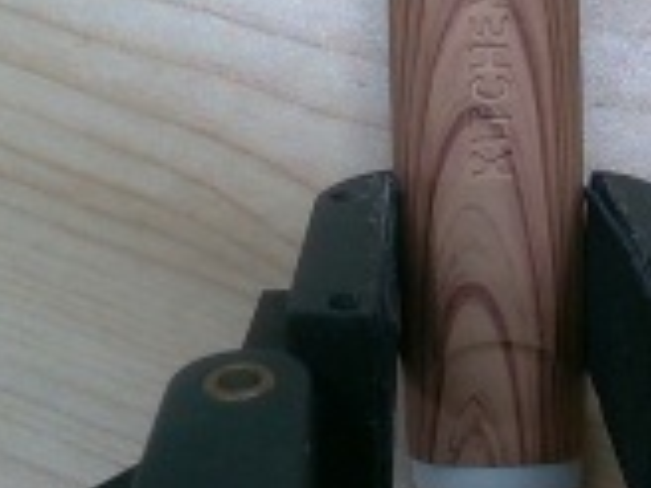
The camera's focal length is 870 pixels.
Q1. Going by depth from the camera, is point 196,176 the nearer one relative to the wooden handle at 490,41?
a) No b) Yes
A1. a) No

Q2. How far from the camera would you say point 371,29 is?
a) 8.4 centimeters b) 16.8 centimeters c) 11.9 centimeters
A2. c) 11.9 centimeters

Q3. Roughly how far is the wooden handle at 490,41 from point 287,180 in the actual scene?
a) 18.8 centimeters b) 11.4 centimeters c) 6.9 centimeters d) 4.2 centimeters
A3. d) 4.2 centimeters

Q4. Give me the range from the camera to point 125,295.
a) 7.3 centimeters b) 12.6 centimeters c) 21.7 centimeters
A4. b) 12.6 centimeters

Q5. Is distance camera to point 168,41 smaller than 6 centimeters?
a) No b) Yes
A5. a) No

